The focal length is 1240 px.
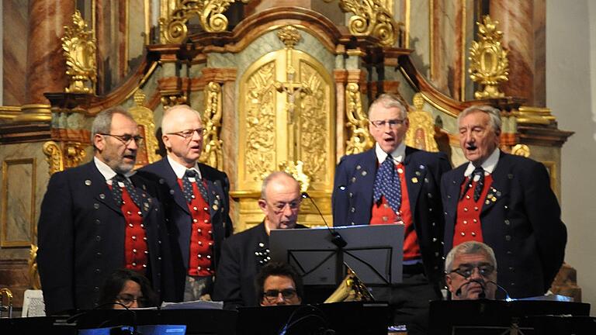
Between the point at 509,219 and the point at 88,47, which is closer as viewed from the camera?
the point at 509,219

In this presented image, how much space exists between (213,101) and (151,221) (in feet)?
10.4

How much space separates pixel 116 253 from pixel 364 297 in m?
1.57

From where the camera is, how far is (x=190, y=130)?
755cm

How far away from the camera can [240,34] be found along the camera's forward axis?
1025 centimetres

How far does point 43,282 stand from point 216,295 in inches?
38.8

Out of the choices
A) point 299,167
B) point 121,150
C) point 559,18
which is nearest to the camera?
point 121,150

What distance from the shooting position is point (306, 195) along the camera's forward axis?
724cm

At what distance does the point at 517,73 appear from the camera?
36.8ft

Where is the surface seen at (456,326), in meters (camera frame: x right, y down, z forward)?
(0.71, 0.72, 5.56)

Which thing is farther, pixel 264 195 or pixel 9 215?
pixel 9 215

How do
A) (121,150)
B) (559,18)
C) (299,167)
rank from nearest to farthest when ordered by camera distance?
(121,150) < (299,167) < (559,18)

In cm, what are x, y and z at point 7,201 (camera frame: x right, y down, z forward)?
(-259, 30, 1103)

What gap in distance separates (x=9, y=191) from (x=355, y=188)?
4.58 metres

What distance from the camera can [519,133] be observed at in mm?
10789

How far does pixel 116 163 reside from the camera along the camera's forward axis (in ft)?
23.3

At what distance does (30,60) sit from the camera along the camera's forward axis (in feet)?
36.7

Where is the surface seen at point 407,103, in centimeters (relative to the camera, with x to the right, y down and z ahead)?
(96, -56, 1091)

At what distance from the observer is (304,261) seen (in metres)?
6.82

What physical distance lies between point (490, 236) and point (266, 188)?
4.37 feet

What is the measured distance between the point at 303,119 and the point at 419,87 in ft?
4.35

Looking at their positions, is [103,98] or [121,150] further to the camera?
[103,98]

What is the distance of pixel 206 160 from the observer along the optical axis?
10.0 meters
